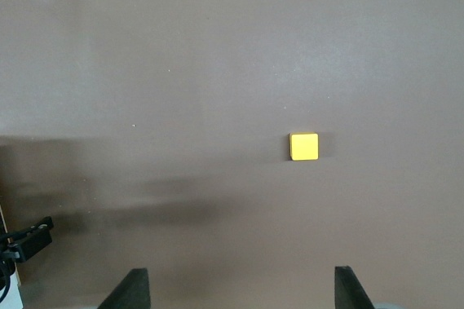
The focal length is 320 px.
How much jaw opening does the yellow block require?
a: 0.025 m
b: 0.053 m
Answer:
b
Need depth of the yellow block from the camera.
a: 1.307 m
b: 0.608 m
Answer:
b
